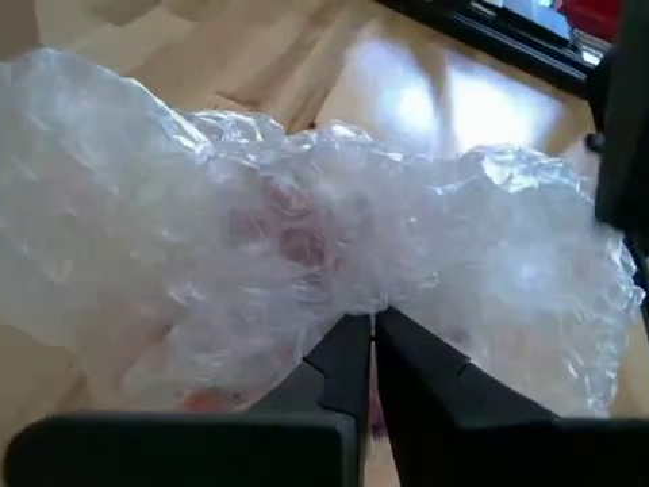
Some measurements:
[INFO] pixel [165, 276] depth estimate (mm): 115
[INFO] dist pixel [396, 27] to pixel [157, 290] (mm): 491
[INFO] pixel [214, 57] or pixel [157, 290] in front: pixel [157, 290]
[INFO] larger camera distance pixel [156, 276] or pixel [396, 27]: pixel [396, 27]
